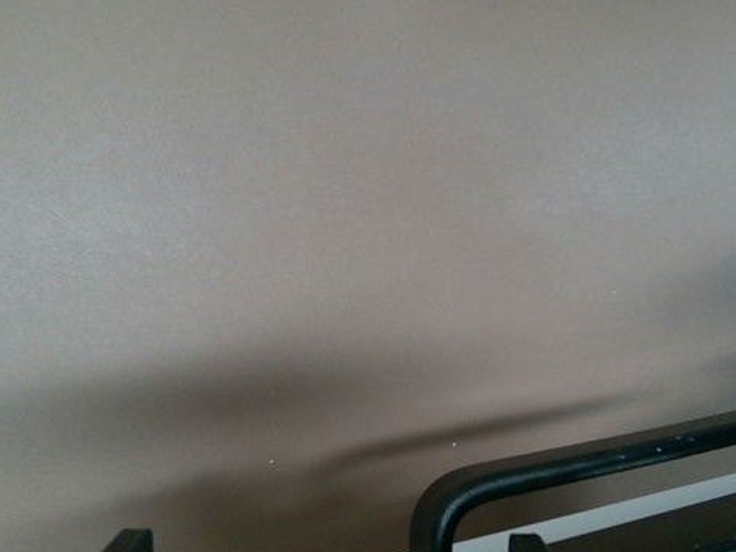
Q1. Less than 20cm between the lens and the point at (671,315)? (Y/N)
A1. N.

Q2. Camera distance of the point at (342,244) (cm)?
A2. 29.7cm.

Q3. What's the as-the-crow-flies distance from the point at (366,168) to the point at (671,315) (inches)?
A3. 8.3in.

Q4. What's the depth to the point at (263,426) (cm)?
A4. 28.2cm.

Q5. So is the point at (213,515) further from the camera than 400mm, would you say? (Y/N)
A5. N.

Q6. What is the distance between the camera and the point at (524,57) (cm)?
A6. 33.2cm.

